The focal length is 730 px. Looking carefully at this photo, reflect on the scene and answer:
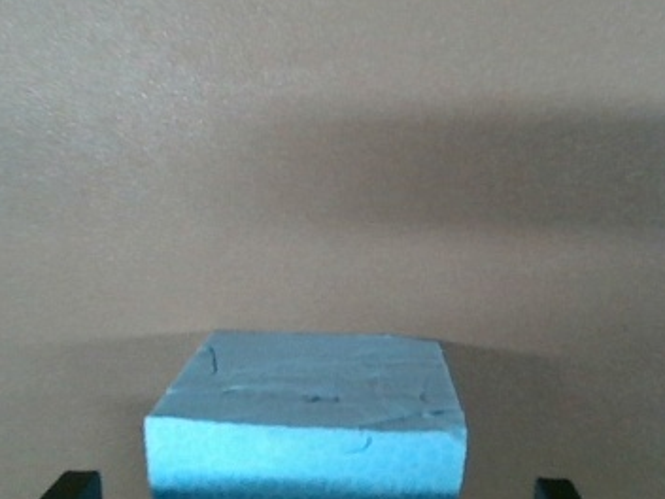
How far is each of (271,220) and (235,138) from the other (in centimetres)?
2.2

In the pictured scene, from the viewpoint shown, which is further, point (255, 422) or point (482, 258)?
point (482, 258)

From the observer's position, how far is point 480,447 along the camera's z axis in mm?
196

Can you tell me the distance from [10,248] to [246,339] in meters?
0.067

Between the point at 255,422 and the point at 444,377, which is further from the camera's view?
the point at 444,377

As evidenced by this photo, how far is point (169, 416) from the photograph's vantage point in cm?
12.8

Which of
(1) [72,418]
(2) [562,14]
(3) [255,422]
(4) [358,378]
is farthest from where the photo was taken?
(1) [72,418]

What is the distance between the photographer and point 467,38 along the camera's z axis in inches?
7.07

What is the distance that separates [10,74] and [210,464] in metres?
0.116

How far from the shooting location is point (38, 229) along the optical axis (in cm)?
19.2

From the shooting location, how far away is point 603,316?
18.9cm

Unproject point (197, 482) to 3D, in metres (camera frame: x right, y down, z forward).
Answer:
(-0.024, 0.041, 0.130)

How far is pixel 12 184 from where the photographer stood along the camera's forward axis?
0.190 meters

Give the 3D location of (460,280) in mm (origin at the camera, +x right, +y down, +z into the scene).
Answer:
(33, 8, 189)

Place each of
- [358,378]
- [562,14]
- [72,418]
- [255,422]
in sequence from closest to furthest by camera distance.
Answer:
[255,422], [358,378], [562,14], [72,418]

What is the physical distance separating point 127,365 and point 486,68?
0.396 ft

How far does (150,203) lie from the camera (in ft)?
0.622

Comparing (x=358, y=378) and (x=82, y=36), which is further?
(x=82, y=36)

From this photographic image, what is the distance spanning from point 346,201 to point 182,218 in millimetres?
42

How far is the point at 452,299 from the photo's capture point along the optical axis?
0.190 m

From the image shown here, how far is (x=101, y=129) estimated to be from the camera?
7.37 inches

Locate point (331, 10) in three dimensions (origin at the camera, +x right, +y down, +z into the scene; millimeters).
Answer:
(0, -59, 180)

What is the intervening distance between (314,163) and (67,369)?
0.282ft
